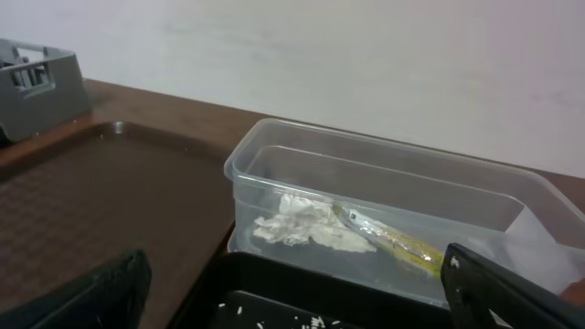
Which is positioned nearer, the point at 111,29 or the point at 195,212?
the point at 195,212

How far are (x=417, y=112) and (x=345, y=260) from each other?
388mm

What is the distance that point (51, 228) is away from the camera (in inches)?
11.75

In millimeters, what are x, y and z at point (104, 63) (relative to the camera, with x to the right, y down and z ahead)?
(-422, -227, 670)

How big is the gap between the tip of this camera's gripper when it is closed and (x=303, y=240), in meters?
0.185

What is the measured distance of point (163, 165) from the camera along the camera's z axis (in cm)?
41.7

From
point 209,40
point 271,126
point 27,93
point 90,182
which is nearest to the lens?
point 271,126

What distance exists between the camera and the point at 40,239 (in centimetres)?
28.5

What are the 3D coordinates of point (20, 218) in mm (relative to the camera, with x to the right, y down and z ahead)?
(-279, 58, 304)

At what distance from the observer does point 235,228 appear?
30.3 cm

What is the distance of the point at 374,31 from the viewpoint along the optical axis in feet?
1.679

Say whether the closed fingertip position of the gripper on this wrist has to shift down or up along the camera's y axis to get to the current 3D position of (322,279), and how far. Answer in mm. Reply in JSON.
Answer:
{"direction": "down", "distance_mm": 63}

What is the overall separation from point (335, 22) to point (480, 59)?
25.3 cm

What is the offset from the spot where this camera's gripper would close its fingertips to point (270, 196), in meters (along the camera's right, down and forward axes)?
(-0.017, -0.005, 0.163)

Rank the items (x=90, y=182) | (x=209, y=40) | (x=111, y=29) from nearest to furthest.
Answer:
(x=90, y=182) < (x=209, y=40) < (x=111, y=29)

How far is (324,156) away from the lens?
35.7 cm

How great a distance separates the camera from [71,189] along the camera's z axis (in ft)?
1.154

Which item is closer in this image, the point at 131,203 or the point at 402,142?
the point at 131,203

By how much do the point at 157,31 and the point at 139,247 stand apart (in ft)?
1.598

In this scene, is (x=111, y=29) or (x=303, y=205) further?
(x=111, y=29)

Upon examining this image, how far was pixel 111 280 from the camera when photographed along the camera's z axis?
7.6cm

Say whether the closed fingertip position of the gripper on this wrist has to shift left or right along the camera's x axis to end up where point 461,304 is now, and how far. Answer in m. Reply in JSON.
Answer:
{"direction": "right", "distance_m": 0.050}

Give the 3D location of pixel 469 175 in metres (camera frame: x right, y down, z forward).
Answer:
(0.202, 0.013, 0.332)

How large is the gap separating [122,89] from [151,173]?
0.375 metres

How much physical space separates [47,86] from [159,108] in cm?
17.7

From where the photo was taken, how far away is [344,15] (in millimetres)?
512

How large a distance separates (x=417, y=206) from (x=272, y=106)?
36.4 centimetres
